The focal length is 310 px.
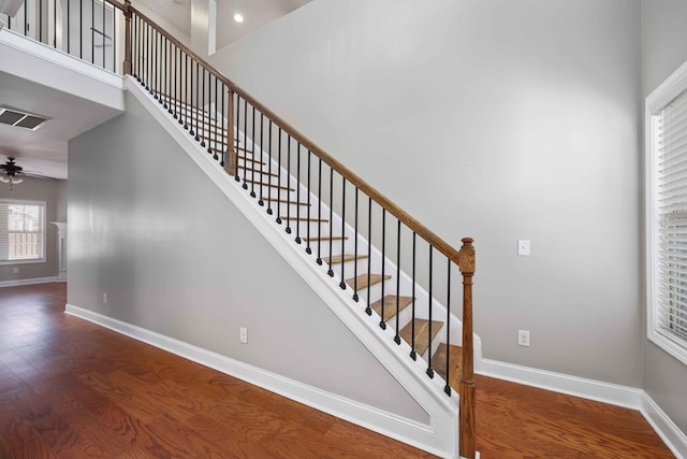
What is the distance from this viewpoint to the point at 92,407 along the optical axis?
1994 millimetres

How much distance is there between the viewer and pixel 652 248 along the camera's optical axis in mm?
1909

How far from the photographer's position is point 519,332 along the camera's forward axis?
7.75ft

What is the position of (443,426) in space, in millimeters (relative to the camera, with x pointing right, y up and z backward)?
(527, -1032, -1606)

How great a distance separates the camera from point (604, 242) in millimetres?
2121

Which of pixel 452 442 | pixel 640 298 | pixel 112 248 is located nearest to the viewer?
pixel 452 442

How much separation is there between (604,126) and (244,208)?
104 inches

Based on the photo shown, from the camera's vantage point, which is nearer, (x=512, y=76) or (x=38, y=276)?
(x=512, y=76)

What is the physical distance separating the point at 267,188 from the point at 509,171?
2.17 meters

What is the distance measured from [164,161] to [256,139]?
128cm

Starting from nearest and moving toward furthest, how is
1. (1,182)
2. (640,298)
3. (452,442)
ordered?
(452,442) < (640,298) < (1,182)

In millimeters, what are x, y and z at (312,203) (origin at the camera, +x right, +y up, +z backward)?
(-338, 285, -3379)

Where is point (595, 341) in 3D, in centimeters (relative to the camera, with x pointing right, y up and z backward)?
(177, -78, -215)

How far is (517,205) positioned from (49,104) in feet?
14.7

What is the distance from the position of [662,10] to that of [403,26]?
1.78 metres

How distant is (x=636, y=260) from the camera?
2.05m

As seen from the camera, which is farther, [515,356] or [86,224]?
[86,224]

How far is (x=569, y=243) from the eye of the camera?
221 centimetres

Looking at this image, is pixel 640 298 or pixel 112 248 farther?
pixel 112 248

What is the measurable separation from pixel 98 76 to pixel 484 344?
14.7 feet

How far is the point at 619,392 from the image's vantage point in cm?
208

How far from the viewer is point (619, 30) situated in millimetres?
2053

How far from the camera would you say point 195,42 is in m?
4.77
